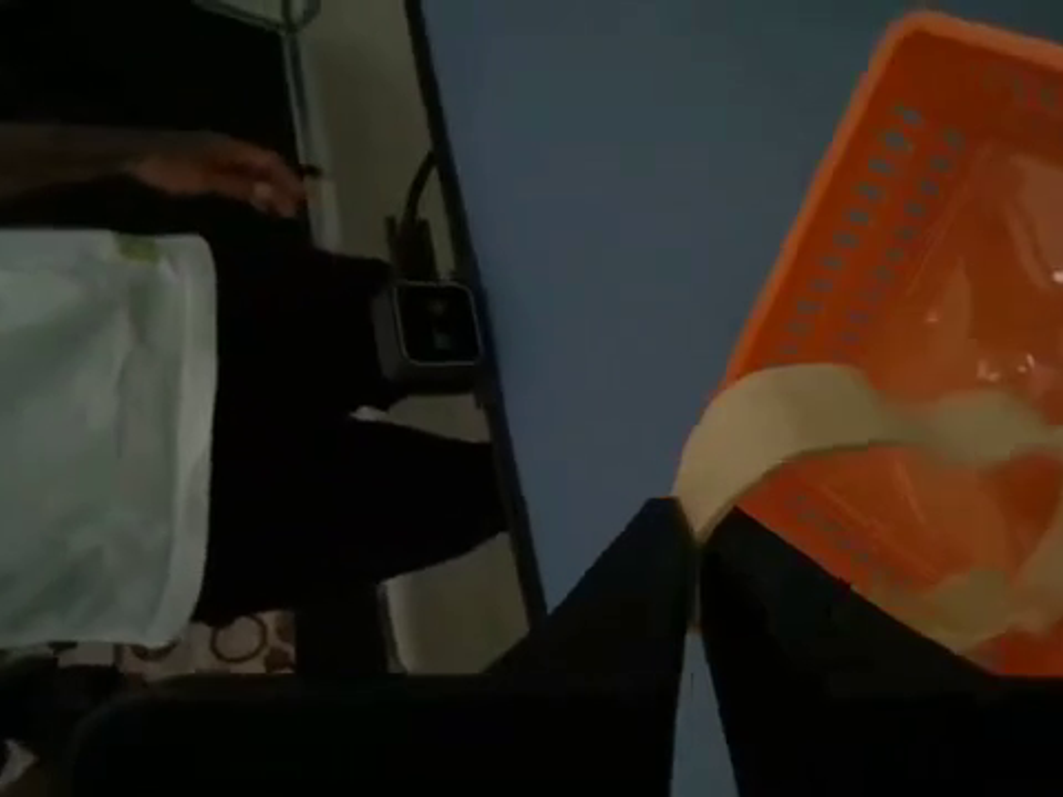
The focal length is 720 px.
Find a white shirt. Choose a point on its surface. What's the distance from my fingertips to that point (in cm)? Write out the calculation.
Where the fingertips would meet: pixel (695, 523), depth ≈ 10.9 cm
White shirt: pixel (60, 317), depth ≈ 56.1 cm
Ahead = object depth - fingertip depth = 56.1 - 10.9 = 45.2 cm
Right of the fingertips ≈ -45.7 cm
Down from the fingertips ≈ -8.5 cm
Distance = sqrt(ahead^2 + right^2 + down^2) = sqrt(45.2^2 + (-45.7)^2 + (-8.5)^2) = 64.8 cm
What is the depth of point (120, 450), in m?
0.575
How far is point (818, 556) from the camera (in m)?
0.221
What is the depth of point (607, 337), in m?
0.322
